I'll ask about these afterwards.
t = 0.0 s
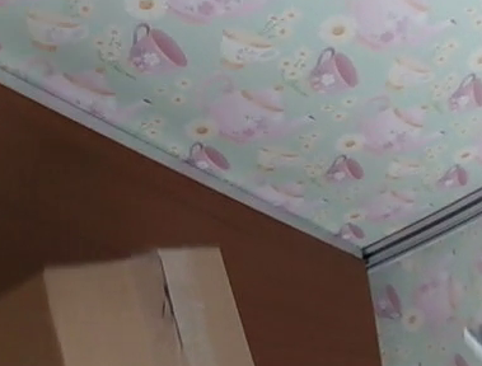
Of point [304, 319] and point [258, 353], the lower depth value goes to point [258, 353].
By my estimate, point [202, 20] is 49.0 cm from the camera.
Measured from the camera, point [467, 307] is 78.1 cm away.
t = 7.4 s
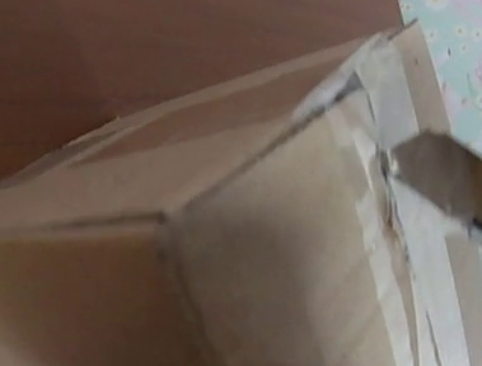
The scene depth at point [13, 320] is 12.8 cm.
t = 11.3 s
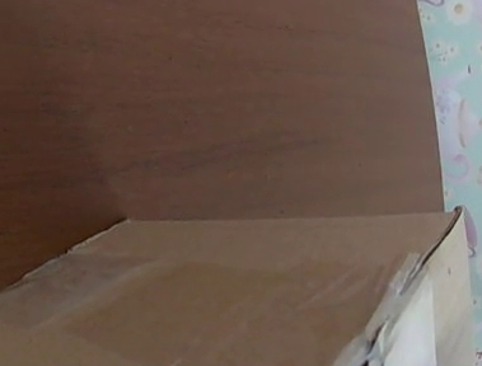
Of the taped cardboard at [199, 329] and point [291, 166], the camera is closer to the taped cardboard at [199, 329].
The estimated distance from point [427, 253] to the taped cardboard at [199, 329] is 6.1 cm.
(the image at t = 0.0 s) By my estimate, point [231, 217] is 65.3 cm from the camera.
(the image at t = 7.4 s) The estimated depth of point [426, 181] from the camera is 12.3 cm.
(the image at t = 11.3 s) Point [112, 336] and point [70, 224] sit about 10.5 cm from each other.
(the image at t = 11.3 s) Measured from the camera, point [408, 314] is 11.6 cm away.
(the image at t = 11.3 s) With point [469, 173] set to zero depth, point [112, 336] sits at -49.6 cm.
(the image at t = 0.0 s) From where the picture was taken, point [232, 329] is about 32.2 cm away.
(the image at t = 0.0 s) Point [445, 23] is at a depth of 51.7 cm.
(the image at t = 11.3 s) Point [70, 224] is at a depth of 23.4 cm.
